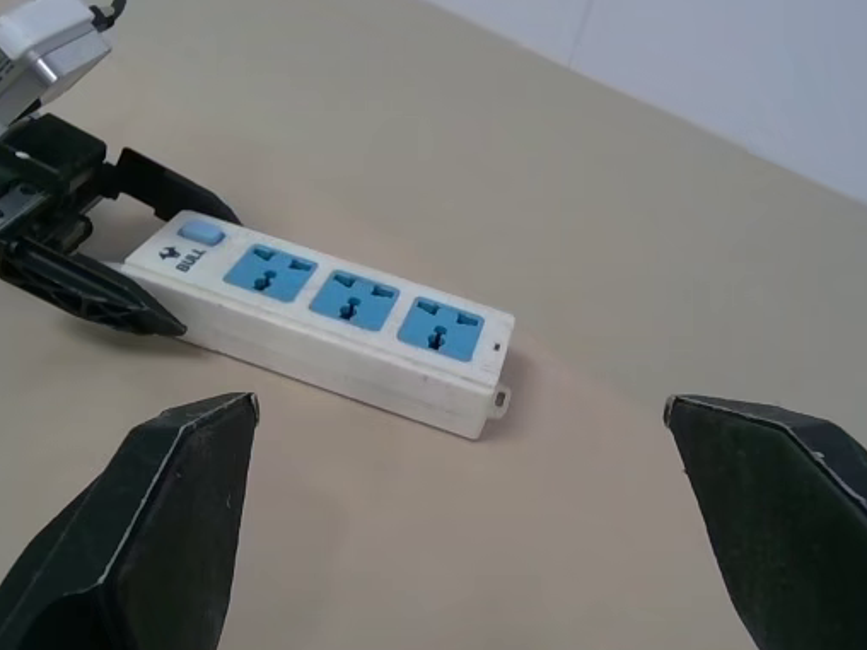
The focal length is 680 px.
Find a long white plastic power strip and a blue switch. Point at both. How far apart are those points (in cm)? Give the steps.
Long white plastic power strip: at (415, 352), depth: about 29.7 cm
Blue switch: at (200, 232), depth: about 32.2 cm
Gap across the image: about 11.7 cm
Depth gap = 32.2 - 29.7 = 2.5 cm
Distance = sqrt(gap across the image^2 + depth gap^2) = sqrt(11.7^2 + 2.5^2) = 12.0 cm
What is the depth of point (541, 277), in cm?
41.3
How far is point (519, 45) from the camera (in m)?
0.740
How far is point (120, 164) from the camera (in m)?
0.335
